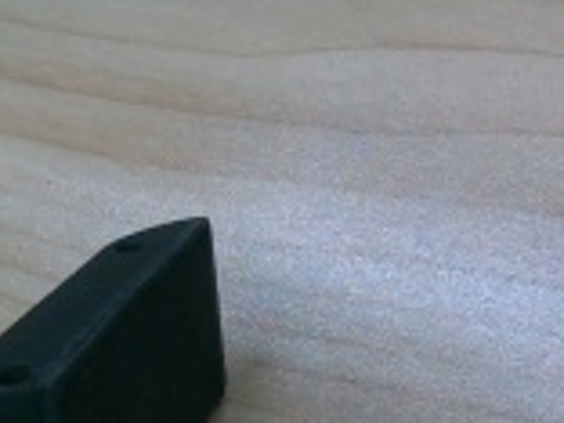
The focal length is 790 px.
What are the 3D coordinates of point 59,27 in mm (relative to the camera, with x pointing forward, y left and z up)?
(93, 23, 20)

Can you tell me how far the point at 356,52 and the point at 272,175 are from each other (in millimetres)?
17

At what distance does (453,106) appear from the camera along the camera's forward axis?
79 mm

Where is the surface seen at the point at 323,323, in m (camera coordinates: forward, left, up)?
(0.070, -0.004, -0.010)

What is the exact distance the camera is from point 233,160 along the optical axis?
0.081 meters

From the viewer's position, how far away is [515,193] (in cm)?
7.3

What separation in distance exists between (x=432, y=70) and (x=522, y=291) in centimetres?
2.7

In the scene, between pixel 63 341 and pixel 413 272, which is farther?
pixel 413 272

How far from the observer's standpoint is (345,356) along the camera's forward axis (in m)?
0.069

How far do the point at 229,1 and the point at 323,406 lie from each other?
48 mm

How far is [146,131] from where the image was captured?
0.277 ft

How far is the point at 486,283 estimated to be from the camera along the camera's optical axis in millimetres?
69

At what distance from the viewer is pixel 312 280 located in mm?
73

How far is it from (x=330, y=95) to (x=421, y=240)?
0.064 feet

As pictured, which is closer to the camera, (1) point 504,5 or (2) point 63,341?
(2) point 63,341

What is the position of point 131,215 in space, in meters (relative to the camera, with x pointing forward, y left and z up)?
(0.080, 0.014, 0.000)

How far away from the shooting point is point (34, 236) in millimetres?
80

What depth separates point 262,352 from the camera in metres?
0.070
